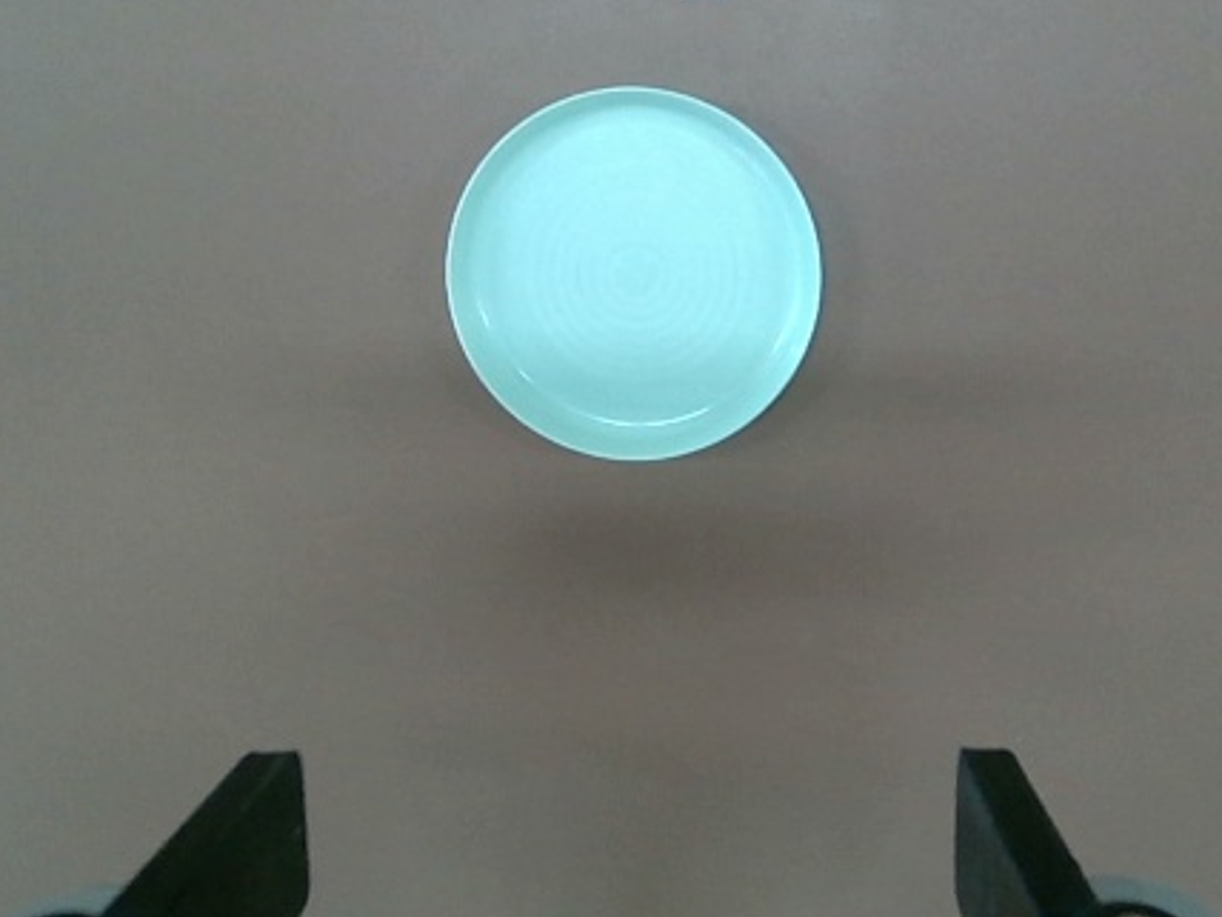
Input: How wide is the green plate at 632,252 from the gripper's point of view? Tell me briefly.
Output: Approximately 0.184 meters.
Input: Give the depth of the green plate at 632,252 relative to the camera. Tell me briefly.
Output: I'd estimate 0.552 meters.
